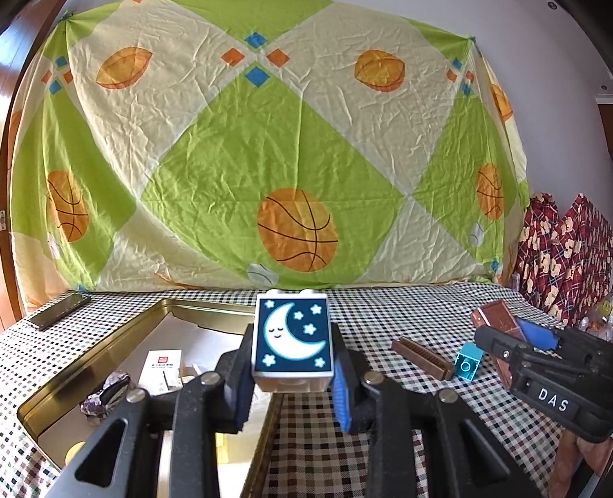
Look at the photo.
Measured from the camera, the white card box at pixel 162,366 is 19.6 cm away.
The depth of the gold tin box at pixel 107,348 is 19.2 cm.
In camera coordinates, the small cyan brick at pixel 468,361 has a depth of 23.0 cm.
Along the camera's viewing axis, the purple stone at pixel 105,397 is 12.4 cm out.
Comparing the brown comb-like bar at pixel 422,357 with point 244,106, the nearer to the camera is the brown comb-like bar at pixel 422,357.
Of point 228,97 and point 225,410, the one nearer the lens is point 225,410.
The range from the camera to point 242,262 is 46.6 cm.
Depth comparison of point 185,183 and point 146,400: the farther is point 185,183.
